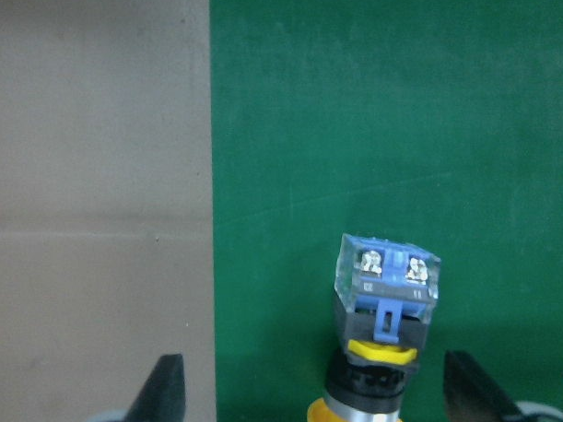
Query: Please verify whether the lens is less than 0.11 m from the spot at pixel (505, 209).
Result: no
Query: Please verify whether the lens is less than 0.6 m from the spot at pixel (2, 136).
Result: yes
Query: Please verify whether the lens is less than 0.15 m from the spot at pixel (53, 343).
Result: no
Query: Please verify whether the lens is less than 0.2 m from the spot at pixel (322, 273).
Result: yes
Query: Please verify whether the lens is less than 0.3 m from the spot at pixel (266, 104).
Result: yes
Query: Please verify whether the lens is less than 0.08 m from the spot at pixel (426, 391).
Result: no
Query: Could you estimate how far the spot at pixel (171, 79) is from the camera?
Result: 0.237 m
